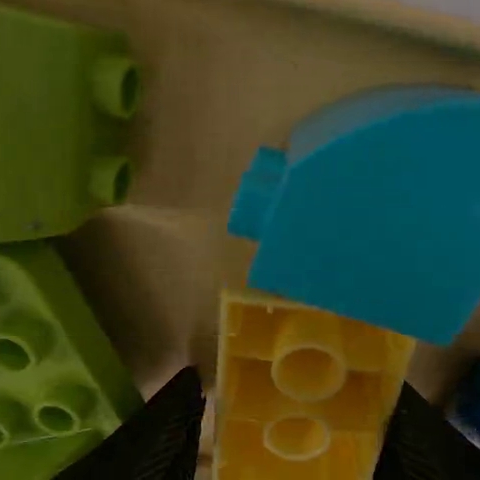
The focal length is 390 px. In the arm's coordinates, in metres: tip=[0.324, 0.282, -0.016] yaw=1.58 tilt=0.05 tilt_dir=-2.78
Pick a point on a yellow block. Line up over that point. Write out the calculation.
Yellow block: at (303, 384)
Going straight down, the gripper lands at: (283, 385)
Offset right in the picture ≈ 0.004 m
Offset up in the picture ≈ 0.021 m
Picture right, in the arm's axes = (cos(yaw), sin(yaw)) = (cos(1.58), sin(1.58)) = (-0.009, 1.000)
Picture up, in the arm's axes = (-sin(yaw), cos(yaw)) = (-1.000, -0.009)
Move = offset right × picture right + offset up × picture up = 0.004 × (-0.009, 1.000) + 0.021 × (-1.000, -0.009) = (-0.021, 0.004) m
Goal = tip + move = (0.324, 0.282) + (-0.021, 0.004) = (0.303, 0.286) m
Length of the move = √((-0.021)² + 0.004²) = 0.021 m
Lined up already (within 0.02 m)? 0.021 ≥ 0.02, so no
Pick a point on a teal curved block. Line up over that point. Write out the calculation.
Teal curved block: at (413, 210)
Going straight down, the gripper lands at: (283, 385)
Offset right in the picture ≈ 0.016 m
Offset up in the picture ≈ 0.055 m
Picture right, in the arm's axes = (cos(yaw), sin(yaw)) = (cos(1.58), sin(1.58)) = (-0.009, 1.000)
Picture up, in the arm's axes = (-sin(yaw), cos(yaw)) = (-1.000, -0.009)
Move = offset right × picture right + offset up × picture up = 0.016 × (-0.009, 1.000) + 0.055 × (-1.000, -0.009) = (-0.055, 0.016) m
Goal = tip + move = (0.324, 0.282) + (-0.055, 0.016) = (0.269, 0.298) m
Length of the move = √((-0.055)² + 0.016²) = 0.057 m
Lined up already (within 0.02 m)? 0.057 ≥ 0.02, so no
